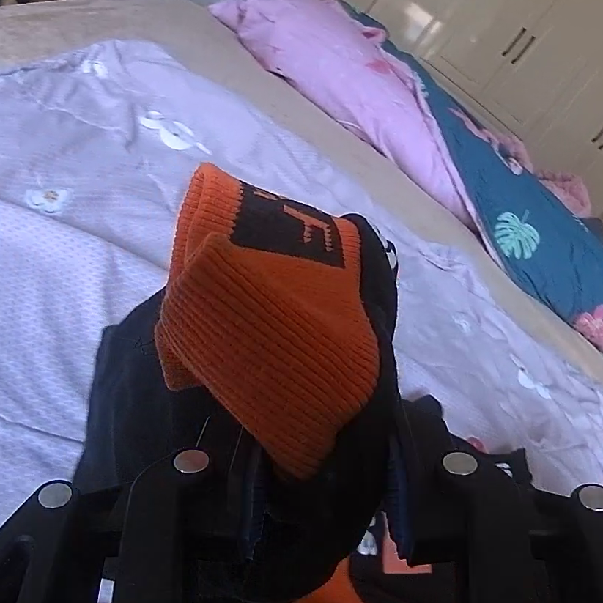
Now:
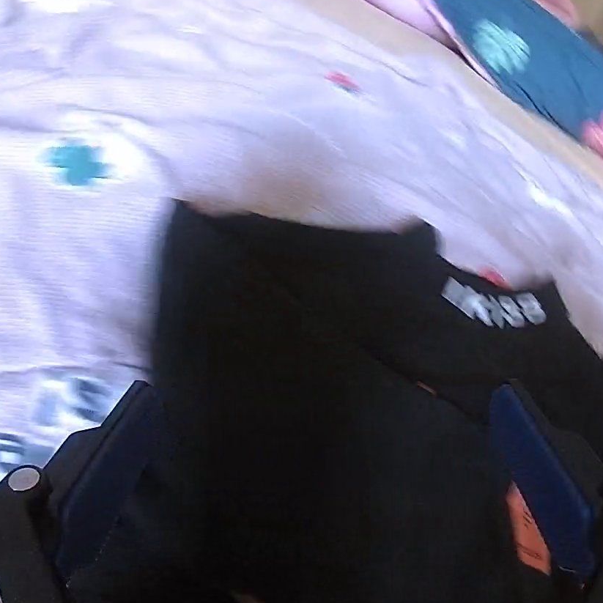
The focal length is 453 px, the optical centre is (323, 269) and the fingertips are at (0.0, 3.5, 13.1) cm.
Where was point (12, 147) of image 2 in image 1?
[141, 275]
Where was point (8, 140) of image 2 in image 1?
[137, 266]
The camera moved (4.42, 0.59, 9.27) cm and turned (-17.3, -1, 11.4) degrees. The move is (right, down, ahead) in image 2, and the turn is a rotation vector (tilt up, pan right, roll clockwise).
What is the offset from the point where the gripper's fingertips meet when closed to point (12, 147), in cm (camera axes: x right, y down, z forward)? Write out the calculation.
Same point in image 1: (141, 275)
Lens distortion: too large to triangulate
Estimated depth ≈ 19.2 cm
Right of the camera ≈ -16.5 cm
Down from the camera ≈ -6.4 cm
From the fingertips = (right, down, depth) - fingertips = (-16.5, -6.4, 19.2) - (0.0, 3.5, 13.1) = (-16.5, -9.9, 6.1) cm
Between the fingers? no
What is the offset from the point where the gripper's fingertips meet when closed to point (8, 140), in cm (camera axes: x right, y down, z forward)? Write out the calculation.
Same point in image 1: (137, 266)
Lens distortion: too large to triangulate
Estimated depth ≈ 19.1 cm
Right of the camera ≈ -16.8 cm
Down from the camera ≈ -6.9 cm
From the fingertips = (right, down, depth) - fingertips = (-16.8, -6.9, 19.1) - (0.0, 3.5, 13.1) = (-16.8, -10.4, 6.0) cm
Between the fingers? no
